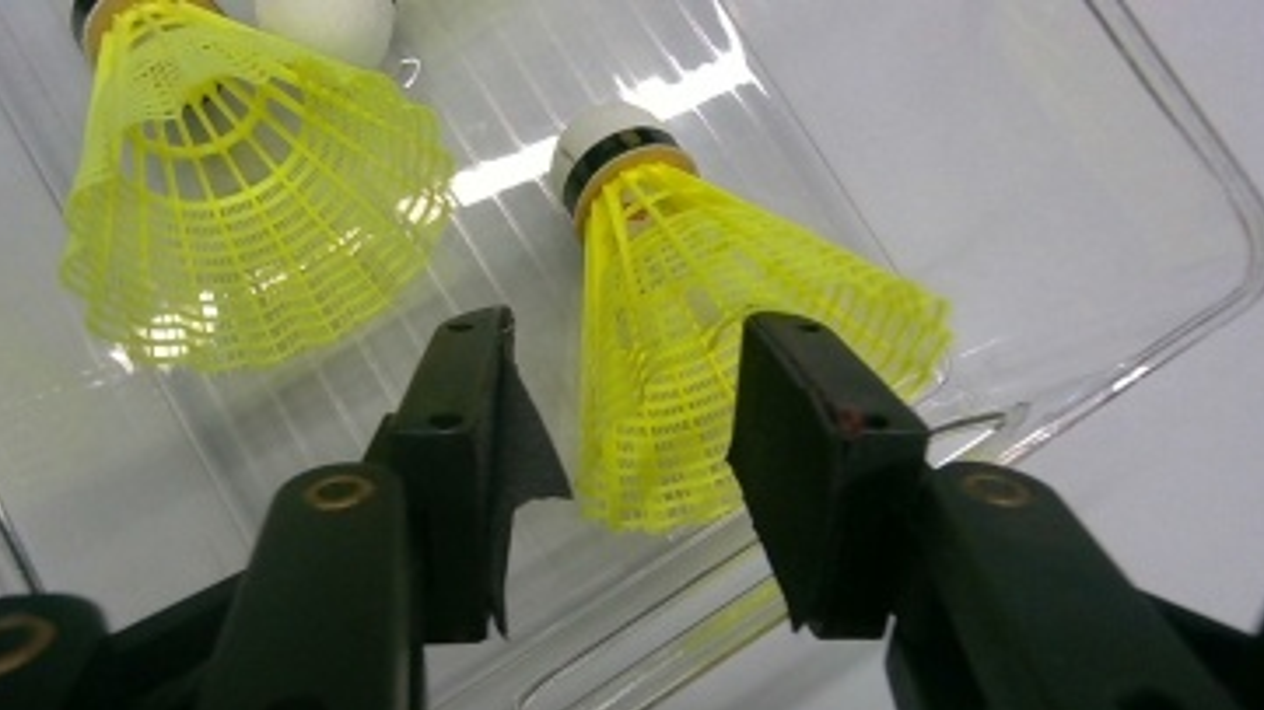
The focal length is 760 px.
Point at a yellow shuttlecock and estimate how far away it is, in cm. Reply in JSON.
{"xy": [260, 197], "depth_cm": 15.4}
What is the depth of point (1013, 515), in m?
0.073
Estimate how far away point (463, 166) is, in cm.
17.1
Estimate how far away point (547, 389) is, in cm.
16.6
